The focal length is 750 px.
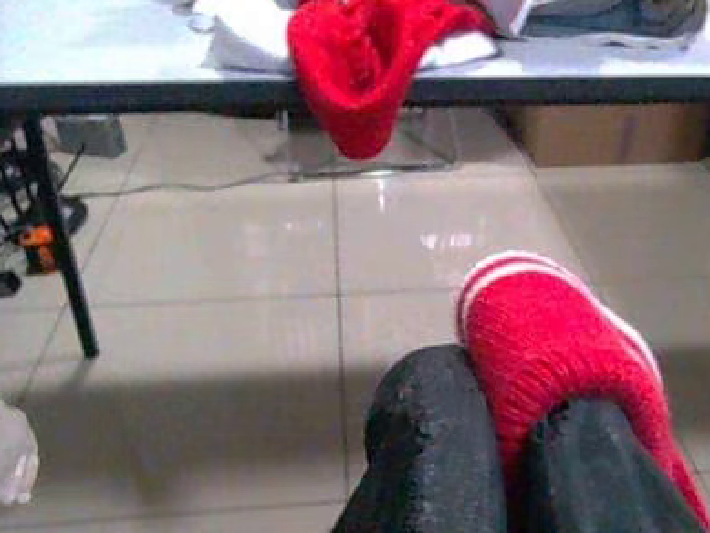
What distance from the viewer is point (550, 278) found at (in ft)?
0.278

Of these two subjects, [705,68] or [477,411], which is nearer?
[477,411]

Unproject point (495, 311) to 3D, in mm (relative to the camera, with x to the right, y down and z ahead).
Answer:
(15, 5, 79)

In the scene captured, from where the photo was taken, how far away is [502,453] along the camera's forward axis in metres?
0.071

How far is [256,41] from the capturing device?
19.41 inches

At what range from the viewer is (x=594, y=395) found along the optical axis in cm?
7.1

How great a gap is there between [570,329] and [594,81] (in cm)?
46.1

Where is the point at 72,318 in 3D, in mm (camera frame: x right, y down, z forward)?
(-527, 102, 1444)

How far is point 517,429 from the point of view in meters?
0.071

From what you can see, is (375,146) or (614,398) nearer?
(614,398)

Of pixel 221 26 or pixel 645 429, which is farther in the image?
pixel 221 26

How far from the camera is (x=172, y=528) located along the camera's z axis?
1029mm

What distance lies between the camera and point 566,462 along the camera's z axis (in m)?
0.063

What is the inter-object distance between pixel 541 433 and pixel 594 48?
527 mm

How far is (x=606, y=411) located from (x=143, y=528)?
1074 mm

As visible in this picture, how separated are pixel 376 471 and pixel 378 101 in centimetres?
41.0

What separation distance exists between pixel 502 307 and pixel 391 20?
42.9cm

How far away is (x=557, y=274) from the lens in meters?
0.088

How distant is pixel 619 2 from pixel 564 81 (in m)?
0.112

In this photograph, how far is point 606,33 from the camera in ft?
1.824

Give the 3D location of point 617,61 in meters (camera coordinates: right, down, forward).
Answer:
(0.185, -0.145, 0.517)
